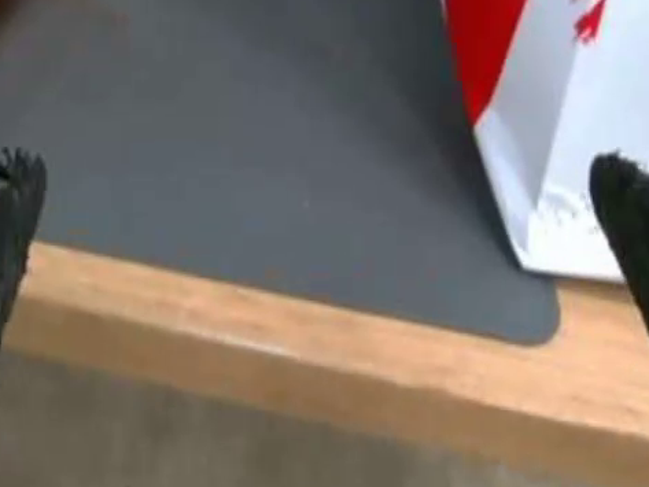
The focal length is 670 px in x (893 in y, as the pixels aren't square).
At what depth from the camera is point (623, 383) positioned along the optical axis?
0.784ft

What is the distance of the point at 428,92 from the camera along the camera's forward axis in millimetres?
326

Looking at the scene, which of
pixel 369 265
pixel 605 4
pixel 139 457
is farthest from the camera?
pixel 139 457

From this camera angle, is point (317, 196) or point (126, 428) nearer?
point (317, 196)

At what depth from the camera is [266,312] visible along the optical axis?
0.230 metres

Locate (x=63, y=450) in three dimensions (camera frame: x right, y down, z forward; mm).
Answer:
(-419, 248, 1059)

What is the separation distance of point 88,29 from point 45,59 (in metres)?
0.029

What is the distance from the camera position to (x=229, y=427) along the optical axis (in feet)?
3.718

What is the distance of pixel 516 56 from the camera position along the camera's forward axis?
0.238m

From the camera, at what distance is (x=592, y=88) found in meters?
0.224

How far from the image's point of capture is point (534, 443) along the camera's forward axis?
9.11 inches

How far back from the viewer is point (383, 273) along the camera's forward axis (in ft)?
0.819

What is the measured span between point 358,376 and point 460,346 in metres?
0.037

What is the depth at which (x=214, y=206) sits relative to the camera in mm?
256

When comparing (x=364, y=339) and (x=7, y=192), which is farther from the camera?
(x=364, y=339)

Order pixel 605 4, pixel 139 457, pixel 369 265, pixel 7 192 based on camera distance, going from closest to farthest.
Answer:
pixel 7 192, pixel 605 4, pixel 369 265, pixel 139 457

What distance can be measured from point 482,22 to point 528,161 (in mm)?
43

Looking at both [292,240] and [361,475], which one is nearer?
[292,240]

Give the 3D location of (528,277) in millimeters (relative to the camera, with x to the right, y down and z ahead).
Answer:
(75, 9, 260)

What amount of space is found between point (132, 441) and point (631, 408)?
97.2 cm

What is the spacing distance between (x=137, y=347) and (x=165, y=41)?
138mm

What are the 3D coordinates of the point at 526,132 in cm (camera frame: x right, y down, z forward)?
(7.0, -3.0, 24.3)

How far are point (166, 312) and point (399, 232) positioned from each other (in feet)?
0.307
